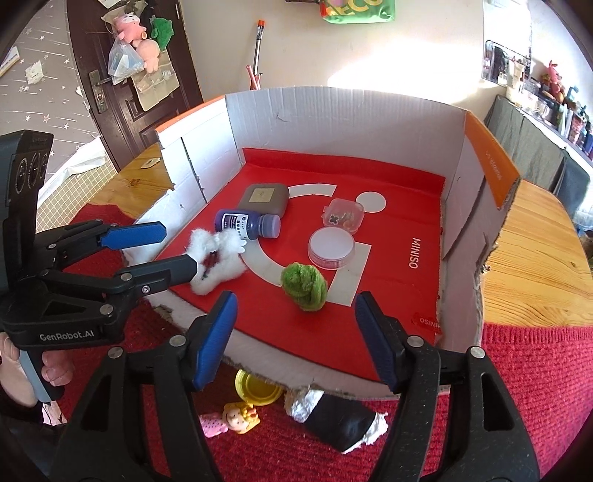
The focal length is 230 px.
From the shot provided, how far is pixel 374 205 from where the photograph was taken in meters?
0.219

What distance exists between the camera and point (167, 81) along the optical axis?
1021mm

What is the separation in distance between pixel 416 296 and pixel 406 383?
4.16 inches

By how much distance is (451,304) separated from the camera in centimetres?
12.4

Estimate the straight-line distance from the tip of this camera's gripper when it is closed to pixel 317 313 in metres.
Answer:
0.032

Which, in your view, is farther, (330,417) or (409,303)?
(409,303)

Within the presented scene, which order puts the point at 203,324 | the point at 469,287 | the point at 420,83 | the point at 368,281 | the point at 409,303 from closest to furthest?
the point at 203,324, the point at 469,287, the point at 409,303, the point at 368,281, the point at 420,83

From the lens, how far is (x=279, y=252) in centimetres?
19.6

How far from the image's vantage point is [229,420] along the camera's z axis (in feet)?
0.320

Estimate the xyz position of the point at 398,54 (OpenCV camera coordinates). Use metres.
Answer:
(0.498, -0.879, 0.748)

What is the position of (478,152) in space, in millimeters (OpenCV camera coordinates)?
(128, -60, 113)

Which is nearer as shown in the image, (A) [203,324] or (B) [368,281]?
(A) [203,324]

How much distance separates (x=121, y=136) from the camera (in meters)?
0.919

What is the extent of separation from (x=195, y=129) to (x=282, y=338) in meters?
0.224

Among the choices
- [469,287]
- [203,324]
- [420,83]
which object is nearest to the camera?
[203,324]

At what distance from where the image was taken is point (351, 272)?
173mm

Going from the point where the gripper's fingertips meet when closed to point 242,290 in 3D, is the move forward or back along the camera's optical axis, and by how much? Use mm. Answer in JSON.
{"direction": "forward", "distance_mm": 44}

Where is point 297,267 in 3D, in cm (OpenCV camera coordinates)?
(0.2, 1.9, 14.4)

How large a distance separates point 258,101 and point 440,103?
0.194m

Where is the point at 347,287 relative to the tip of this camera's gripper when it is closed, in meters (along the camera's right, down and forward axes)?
(0.037, 0.000, 0.035)

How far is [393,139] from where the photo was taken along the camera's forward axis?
0.643 feet

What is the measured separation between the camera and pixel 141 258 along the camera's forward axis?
19.4 cm

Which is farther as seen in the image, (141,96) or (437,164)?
(141,96)

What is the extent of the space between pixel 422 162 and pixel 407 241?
0.282 ft

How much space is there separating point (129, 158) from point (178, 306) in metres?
1.336

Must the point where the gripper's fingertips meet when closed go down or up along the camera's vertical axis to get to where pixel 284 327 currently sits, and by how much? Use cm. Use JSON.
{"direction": "down", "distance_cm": 2.4}

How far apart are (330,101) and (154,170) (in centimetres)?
37.0
